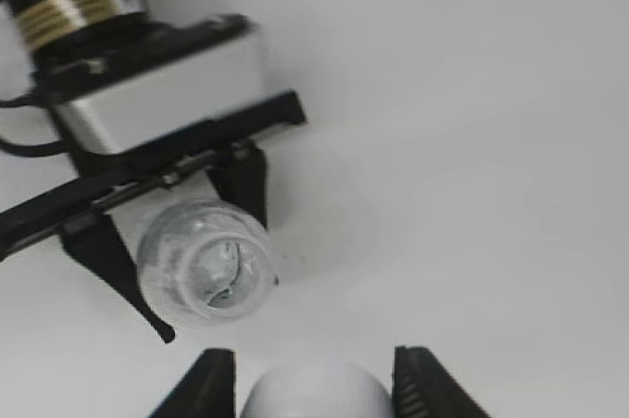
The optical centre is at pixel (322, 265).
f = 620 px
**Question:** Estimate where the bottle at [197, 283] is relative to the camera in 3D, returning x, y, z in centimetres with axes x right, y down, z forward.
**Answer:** (-5.3, 0.7, 26.1)

